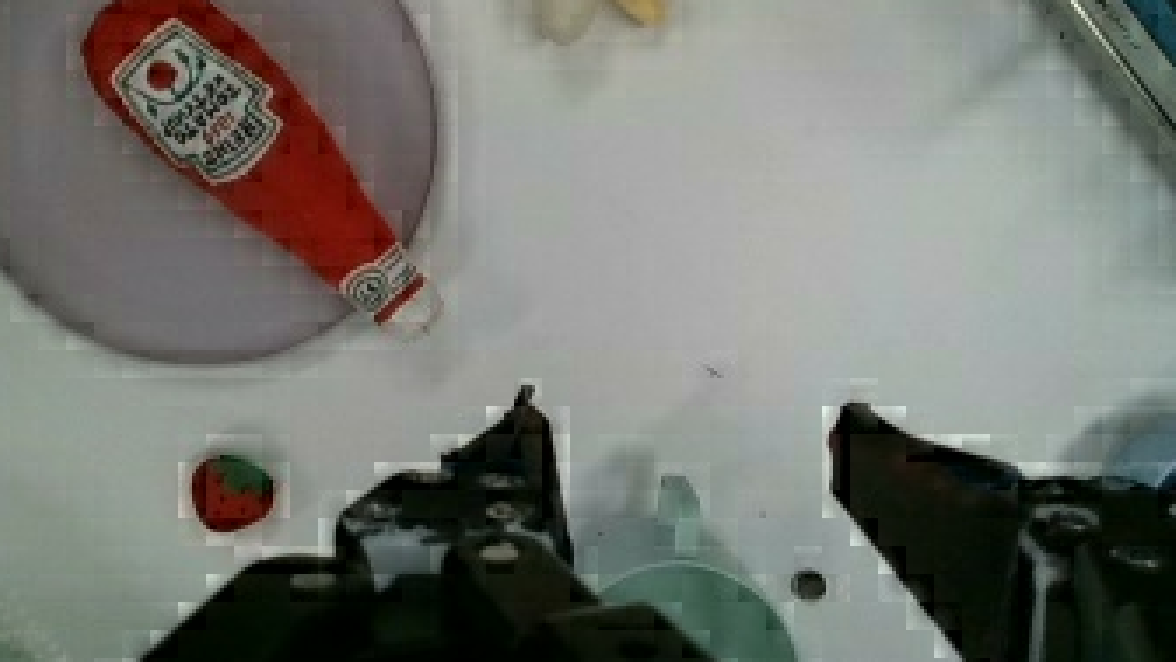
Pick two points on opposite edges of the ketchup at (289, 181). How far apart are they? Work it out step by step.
True span: about 21.4 cm
Edges: (114, 5), (433, 325)
Apparent span = sqrt((433 - 114)^2 + (325 - 5)^2) = 452 px
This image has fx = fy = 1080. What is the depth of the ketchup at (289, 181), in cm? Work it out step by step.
Distance from the camera = focal length * true span / apparent span = 1080 * 21.4 / 452 = 51.1 cm
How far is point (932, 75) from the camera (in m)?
0.555
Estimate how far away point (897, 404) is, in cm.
55.1
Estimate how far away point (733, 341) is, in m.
0.555
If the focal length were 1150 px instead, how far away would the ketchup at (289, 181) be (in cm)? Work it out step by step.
Distance from the camera = focal length * true span / apparent span = 1150 * 21.4 / 452 = 54.4 cm
